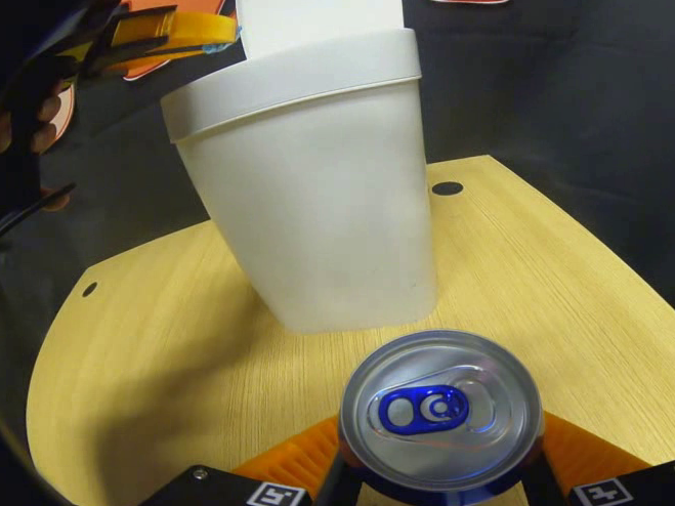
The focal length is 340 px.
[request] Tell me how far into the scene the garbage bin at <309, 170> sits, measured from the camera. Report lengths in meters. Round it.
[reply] 0.21 meters.
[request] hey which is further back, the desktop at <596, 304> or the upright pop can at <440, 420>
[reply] The desktop.
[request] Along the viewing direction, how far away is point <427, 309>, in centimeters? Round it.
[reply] 30 centimeters.
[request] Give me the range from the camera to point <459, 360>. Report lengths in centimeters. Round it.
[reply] 10 centimeters.
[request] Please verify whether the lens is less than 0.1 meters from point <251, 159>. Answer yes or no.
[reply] No.
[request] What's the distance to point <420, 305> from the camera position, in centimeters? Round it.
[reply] 29 centimeters.
